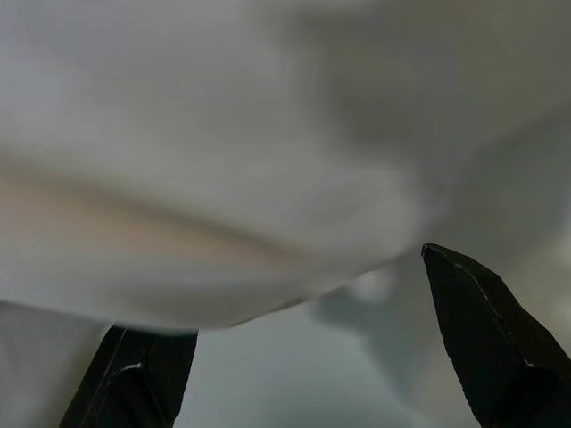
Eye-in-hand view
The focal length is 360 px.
Of point (531, 360) and point (475, 264), the camera is farther from point (475, 264).
The scene depth at point (497, 347) is 7.3 centimetres.
The distance between the lens and point (497, 325) is 7.3 centimetres.
As the crow flies, point (497, 347) to point (169, 396) is 6.9 centimetres.
Point (497, 284) sits 8.2 centimetres from the camera.
